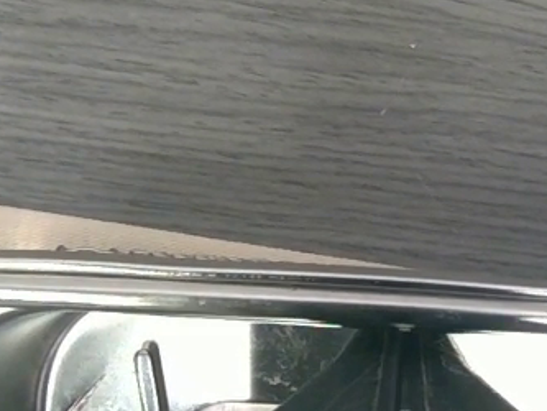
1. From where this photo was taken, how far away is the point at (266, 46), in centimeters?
16.0 centimeters
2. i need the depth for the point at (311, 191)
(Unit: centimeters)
16.0 centimeters
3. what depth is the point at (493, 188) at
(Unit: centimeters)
15.4 centimeters
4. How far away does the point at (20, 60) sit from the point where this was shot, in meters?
0.167 meters
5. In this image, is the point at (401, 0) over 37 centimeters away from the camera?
no
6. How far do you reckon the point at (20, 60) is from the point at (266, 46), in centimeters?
5.3 centimeters
